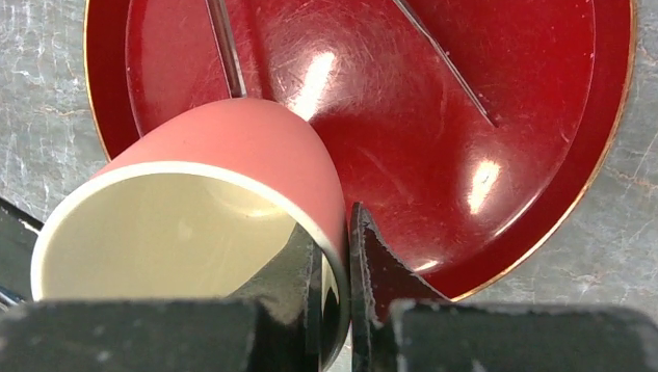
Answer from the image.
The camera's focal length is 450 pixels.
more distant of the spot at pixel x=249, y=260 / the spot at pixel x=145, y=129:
spot at pixel x=145, y=129
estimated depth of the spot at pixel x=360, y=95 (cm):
26
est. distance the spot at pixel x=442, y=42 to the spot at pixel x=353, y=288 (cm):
19
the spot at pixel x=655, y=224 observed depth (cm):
23
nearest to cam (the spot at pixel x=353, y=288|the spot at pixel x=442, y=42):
spot at pixel x=353, y=288
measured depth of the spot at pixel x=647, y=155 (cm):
23
